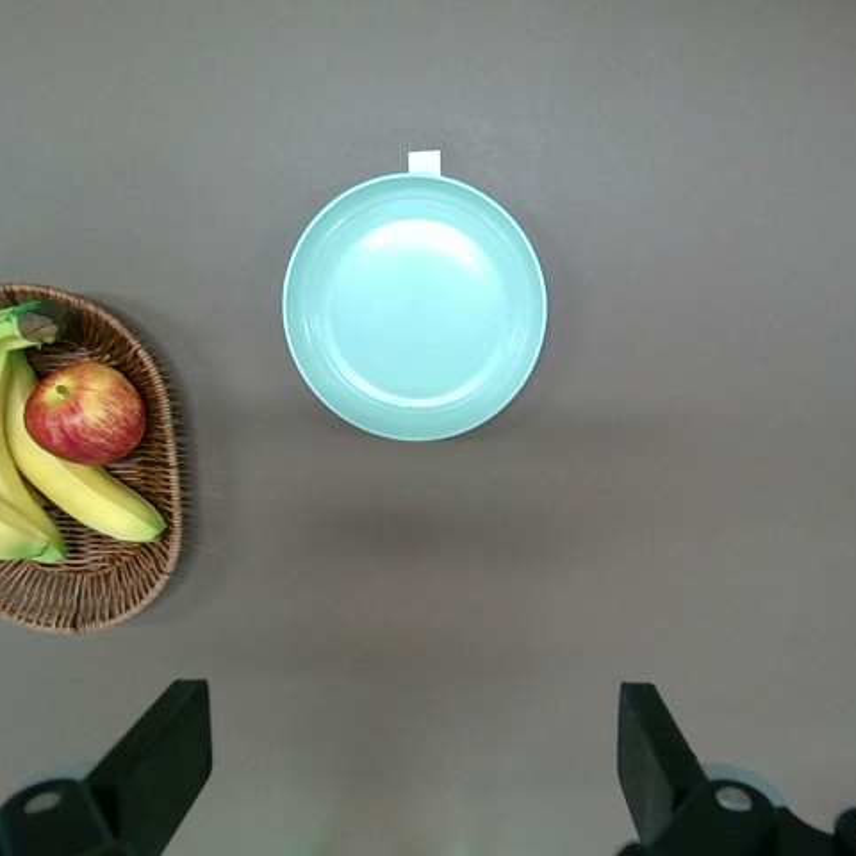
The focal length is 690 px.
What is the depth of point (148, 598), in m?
0.559
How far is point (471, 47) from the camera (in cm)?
50.1
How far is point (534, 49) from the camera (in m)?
0.502
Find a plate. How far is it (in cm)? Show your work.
Location: (412, 280)
Opposite edges: (415, 175), (415, 439)
Apparent size = 439 − 175 = 264 px
True size ≈ 19.6 cm
Distance from the camera = focal length × true size / apparent size = 690 × 19.6 / 264 = 51.2 cm
